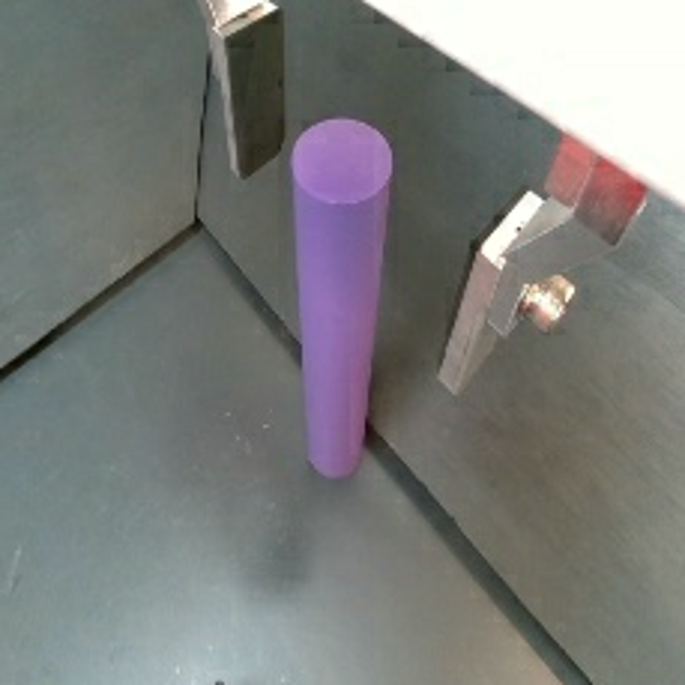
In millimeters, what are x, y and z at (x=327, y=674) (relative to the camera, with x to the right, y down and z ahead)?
(-7, 116, 218)

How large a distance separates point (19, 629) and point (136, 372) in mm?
118

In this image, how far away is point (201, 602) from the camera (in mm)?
230

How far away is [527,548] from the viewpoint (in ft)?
0.737

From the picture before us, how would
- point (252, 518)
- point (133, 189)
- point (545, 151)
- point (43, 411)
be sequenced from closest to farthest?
1. point (545, 151)
2. point (252, 518)
3. point (43, 411)
4. point (133, 189)

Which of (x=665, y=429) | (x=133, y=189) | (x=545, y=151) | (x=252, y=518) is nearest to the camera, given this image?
(x=665, y=429)

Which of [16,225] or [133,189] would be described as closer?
[16,225]

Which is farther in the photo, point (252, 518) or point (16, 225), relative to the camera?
point (16, 225)

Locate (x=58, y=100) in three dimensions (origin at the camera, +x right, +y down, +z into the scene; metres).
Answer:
(-0.181, -0.116, 0.286)

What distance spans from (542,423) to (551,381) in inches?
0.60

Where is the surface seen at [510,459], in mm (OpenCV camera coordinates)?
(80, 42, 229)

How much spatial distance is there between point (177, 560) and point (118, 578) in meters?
0.030

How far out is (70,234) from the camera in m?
0.294

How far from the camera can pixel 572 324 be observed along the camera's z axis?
0.715 feet

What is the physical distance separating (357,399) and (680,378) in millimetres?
134

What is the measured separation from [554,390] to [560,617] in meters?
0.077

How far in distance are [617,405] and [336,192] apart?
149 millimetres

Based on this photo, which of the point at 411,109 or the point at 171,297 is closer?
the point at 411,109

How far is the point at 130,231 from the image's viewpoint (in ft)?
1.029

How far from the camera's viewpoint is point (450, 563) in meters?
0.243

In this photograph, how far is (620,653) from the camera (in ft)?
0.677

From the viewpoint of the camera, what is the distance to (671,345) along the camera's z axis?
20.0cm

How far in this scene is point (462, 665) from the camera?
22.2cm
